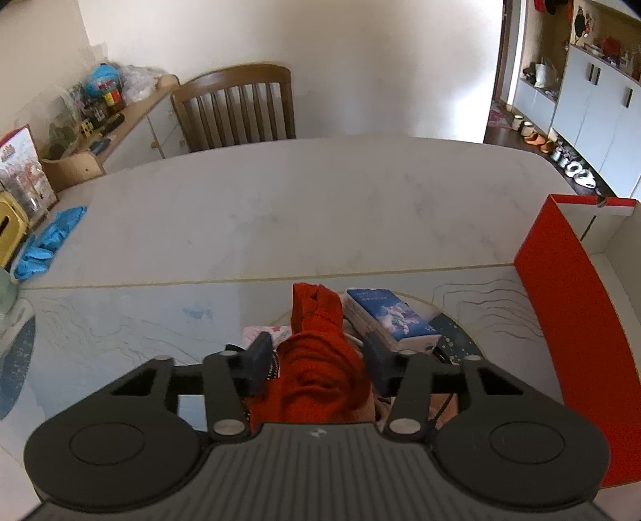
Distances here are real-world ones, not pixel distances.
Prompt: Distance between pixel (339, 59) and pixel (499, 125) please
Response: 194.3cm

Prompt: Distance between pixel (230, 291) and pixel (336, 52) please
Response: 100.7cm

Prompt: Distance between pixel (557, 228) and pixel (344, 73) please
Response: 103.2cm

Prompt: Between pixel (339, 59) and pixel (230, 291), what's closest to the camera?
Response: pixel (230, 291)

